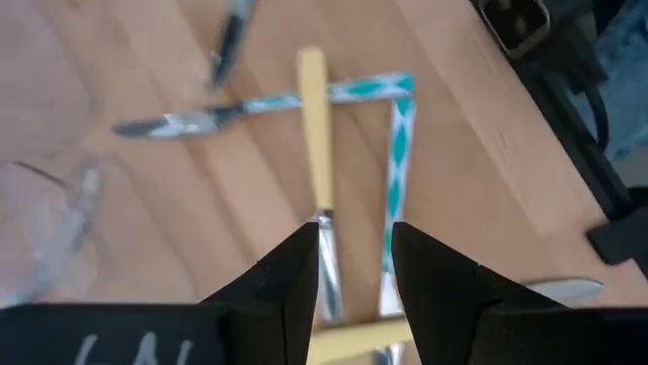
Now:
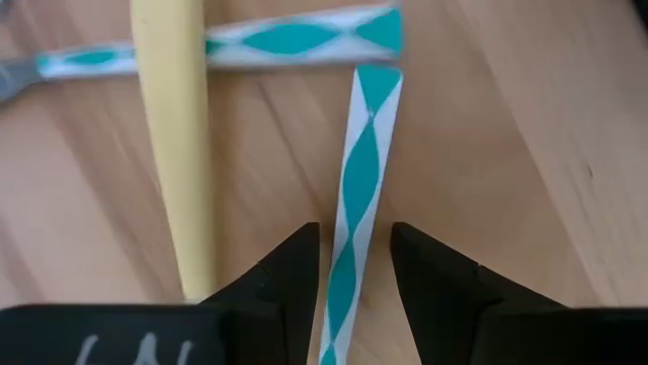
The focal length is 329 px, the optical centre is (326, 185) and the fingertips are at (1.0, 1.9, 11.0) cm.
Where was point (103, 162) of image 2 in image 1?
[275, 155]
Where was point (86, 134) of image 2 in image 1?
[266, 141]
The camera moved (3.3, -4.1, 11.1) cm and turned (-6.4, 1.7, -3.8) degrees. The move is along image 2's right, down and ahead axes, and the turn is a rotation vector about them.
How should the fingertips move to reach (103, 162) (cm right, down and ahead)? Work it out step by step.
Match in image 1: (275, 155)
Lens distortion: small
With the camera's turn undone = (275, 155) rotated by (6.4, -1.7, 3.8) degrees = (267, 113)
Parallax in x = 267 - 103 = 164 px
Pixels from centre = 267 - 326 = -59 px
Depth = (focal length · move right - pixels from centre · move ahead) / parallax = (329 · 3.3 - (-59) · 11.1) / 164 = (1085.7 - (-654.9)) / 164 = 1740.6 / 164 = 10.6 cm
Right of the camera = (x - centre x) · depth / focal length = (103 - 326) · 10.6 / 329 = -7.2 cm
Down from the camera = (y - centre y) · depth / focal length = (162 - 185) · 10.6 / 329 = -0.7 cm
Offset = (right, down, depth) - fingertips = (-7.2, -0.7, 10.6) - (1.0, 1.9, 11.0) = (-8.2, -2.6, -0.4) cm
Between the fingers? no
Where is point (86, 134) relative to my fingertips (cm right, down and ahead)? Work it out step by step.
Match in image 1: (266, 141)
Lens distortion: small
With the camera's turn undone = (266, 141) rotated by (6.4, -1.7, 3.8) degrees = (259, 98)
Parallax in x = 259 - 86 = 173 px
Pixels from centre = 259 - 326 = -67 px
Depth = (focal length · move right - pixels from centre · move ahead) / parallax = (329 · 3.3 - (-67) · 11.1) / 173 = (1085.7 - (-743.7)) / 173 = 1829.4 / 173 = 10.6 cm
Right of the camera = (x - centre x) · depth / focal length = (86 - 326) · 10.6 / 329 = -7.7 cm
Down from the camera = (y - centre y) · depth / focal length = (134 - 185) · 10.6 / 329 = -1.6 cm
Offset = (right, down, depth) - fingertips = (-7.7, -1.6, 10.6) - (1.0, 1.9, 11.0) = (-8.7, -3.5, -0.4) cm
Between the fingers? no
